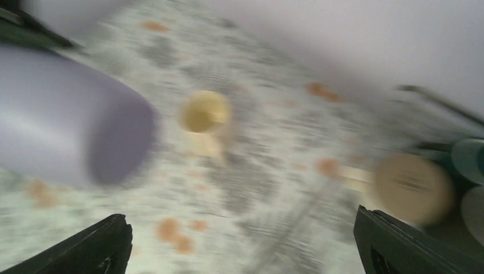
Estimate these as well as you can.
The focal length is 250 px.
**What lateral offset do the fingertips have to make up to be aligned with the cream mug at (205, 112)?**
Close to 8.6 centimetres left.

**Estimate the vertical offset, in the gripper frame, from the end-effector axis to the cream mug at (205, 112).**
It's 8.8 centimetres down.

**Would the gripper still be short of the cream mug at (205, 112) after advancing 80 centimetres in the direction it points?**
no

